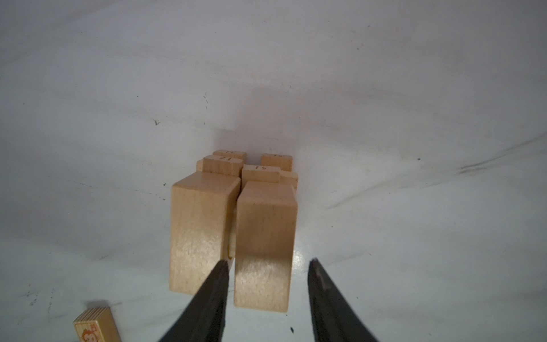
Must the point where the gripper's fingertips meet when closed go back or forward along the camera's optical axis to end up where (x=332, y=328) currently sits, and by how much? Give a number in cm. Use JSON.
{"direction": "back", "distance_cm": 3.2}

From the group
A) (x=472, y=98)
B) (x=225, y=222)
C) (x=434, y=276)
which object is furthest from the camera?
(x=434, y=276)

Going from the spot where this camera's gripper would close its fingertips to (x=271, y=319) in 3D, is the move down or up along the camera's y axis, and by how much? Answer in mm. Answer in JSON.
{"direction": "down", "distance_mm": 97}

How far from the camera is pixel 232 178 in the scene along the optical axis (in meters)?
0.12

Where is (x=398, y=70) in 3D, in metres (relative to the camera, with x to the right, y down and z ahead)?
(0.098, -0.063, 0.142)

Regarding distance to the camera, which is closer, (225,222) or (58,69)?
(225,222)

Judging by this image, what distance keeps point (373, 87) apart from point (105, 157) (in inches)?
9.34

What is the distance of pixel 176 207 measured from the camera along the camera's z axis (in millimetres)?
98

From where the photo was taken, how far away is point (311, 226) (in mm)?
169

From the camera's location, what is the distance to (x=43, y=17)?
6.30 inches

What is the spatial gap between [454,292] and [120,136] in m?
0.32

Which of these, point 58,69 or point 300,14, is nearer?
point 300,14

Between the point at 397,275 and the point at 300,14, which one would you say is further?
the point at 397,275

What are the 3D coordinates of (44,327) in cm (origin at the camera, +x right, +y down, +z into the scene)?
(-26.0, 18.2, 22.3)

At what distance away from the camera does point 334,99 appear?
14.9 centimetres

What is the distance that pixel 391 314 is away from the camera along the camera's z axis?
0.18m

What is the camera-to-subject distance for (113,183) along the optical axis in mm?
181

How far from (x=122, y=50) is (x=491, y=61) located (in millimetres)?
281

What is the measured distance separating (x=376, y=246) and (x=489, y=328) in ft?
0.40

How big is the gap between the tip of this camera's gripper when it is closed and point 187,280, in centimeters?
4.5

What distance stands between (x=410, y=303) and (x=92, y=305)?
32.6cm

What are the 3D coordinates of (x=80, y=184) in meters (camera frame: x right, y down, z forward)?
(-0.180, 0.021, 0.184)

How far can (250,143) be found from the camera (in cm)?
16.1

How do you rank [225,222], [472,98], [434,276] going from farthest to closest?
[434,276] → [472,98] → [225,222]

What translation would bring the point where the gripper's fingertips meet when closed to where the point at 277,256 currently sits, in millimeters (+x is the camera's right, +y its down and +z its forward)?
(7, -5, 3)

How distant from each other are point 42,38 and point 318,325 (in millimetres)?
282

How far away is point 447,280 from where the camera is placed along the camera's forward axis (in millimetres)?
166
